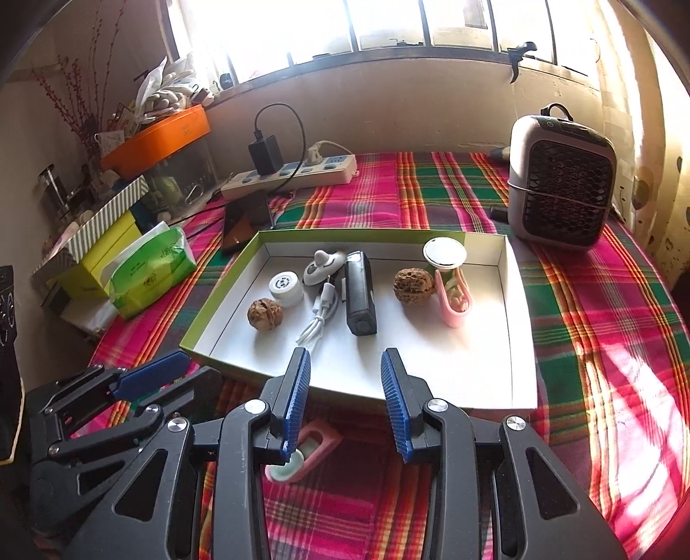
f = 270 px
Which object has the greater depth, the spot at pixel (x=248, y=228) or the spot at pixel (x=371, y=277)? Answer: spot at pixel (x=248, y=228)
Compute the depth of the spot at pixel (x=466, y=129) in camera coordinates. Measure in cm. Number only. Answer: 41.7
Judging from the image, how far is the spot at pixel (x=473, y=267) from the spot at pixel (x=553, y=200)? Measure in cm. Number only. Answer: 10.7
How far off is the spot at pixel (x=473, y=267) from whoever took this picture? Measure in cm. Number only. Answer: 21.8
Depth to the spot at pixel (x=322, y=356), please. Measure in cm. Number only. Answer: 18.9
From the camera, how far is the spot at pixel (x=553, y=200)? Measure in cm. Number only. Answer: 17.9
Determine the distance from the spot at pixel (x=322, y=356) to the spot at pixel (x=371, y=277). Measure in cm. Number only. Answer: 7.4
